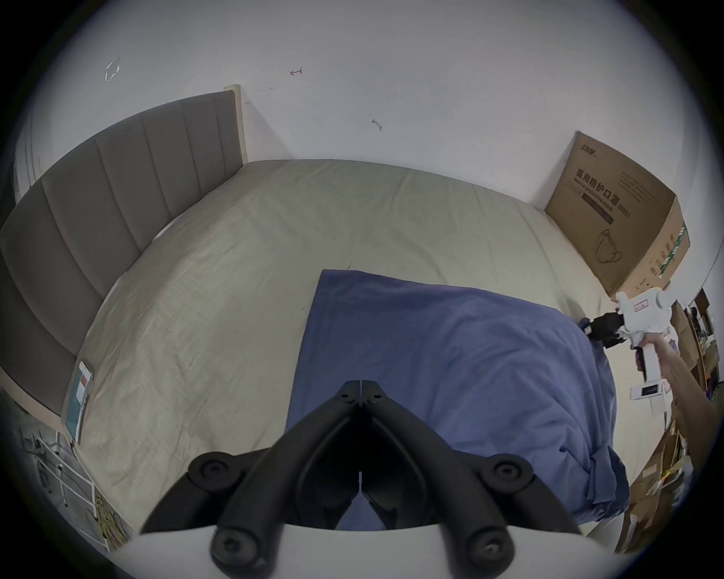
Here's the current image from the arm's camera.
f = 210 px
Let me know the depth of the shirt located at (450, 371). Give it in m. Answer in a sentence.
The distance from the camera to the shirt located at (450, 371) is 0.248 m.

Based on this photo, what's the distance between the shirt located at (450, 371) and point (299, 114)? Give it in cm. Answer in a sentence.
The distance from the shirt located at (450, 371) to point (299, 114) is 97.1 cm.

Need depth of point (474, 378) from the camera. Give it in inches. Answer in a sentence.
The depth of point (474, 378) is 9.5 in.

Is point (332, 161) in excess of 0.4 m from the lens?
yes

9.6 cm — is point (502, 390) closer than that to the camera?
no

